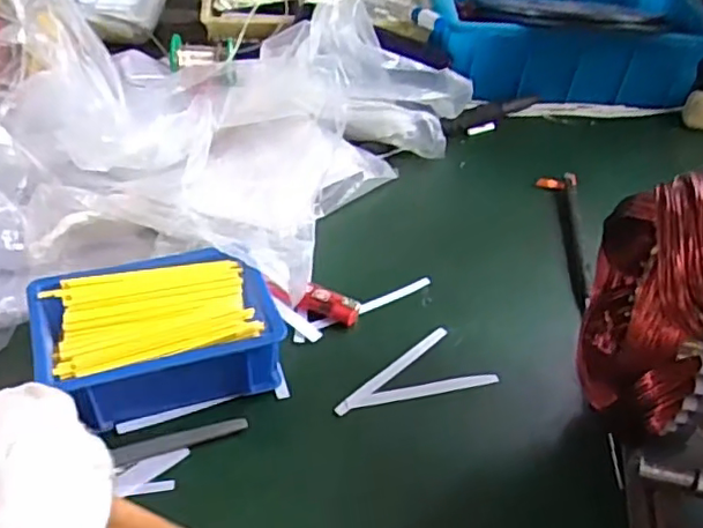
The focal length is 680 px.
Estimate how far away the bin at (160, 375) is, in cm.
43.3
